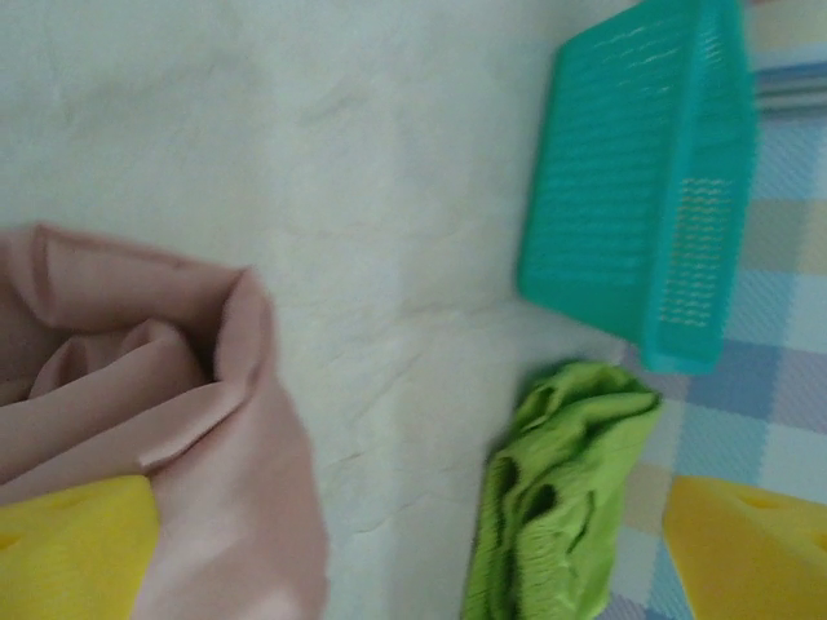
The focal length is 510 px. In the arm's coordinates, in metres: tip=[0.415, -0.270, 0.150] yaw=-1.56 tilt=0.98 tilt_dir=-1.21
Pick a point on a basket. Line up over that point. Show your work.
Basket: at (648, 162)
Where the gripper would land: (258, 446)
Offset right in the picture ≈ 0.264 m
Offset up in the picture ≈ 0.086 m
Picture right, in the arm's axes = (cos(yaw), sin(yaw)) = (cos(-1.56), sin(-1.56)) = (0.011, -1.000)
Picture up, in the arm's axes = (-sin(yaw), cos(yaw)) = (1.000, 0.011)
Move = offset right × picture right + offset up × picture up = 0.264 × (0.011, -1.000) + 0.086 × (1.000, 0.011) = (0.089, -0.263) m
New position = tip + move = (0.415, -0.270) + (0.089, -0.263) = (0.504, -0.533) m
Distance to move = √(0.089² + (-0.263)²) = 0.278 m
Lined up to begin with (within 0.02 m)? 0.278 ≥ 0.02, so no
